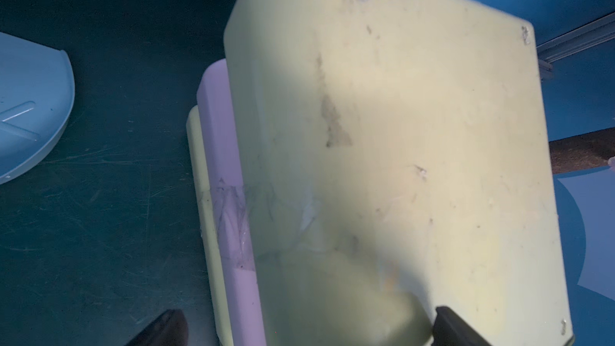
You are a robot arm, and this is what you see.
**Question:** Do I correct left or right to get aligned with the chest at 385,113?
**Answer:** Right

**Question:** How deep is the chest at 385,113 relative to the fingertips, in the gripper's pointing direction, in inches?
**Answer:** 1.0 in

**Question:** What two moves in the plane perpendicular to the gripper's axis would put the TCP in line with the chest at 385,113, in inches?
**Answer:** 1.0 in to the right, 2.3 in up

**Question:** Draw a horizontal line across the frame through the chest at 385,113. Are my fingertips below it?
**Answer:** Yes

